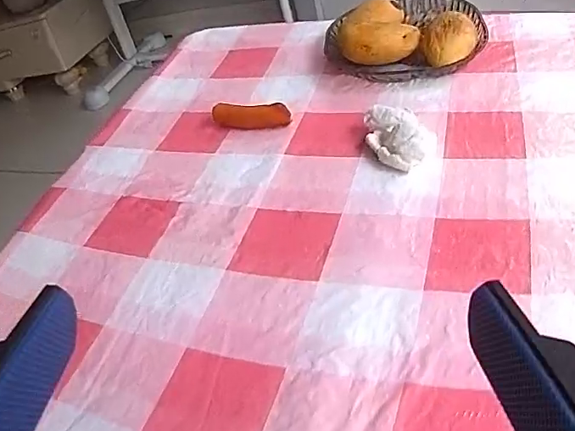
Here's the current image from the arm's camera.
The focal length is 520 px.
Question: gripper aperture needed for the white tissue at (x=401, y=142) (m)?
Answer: 0.037 metres

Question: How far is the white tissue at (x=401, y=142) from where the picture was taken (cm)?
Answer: 33.1 centimetres

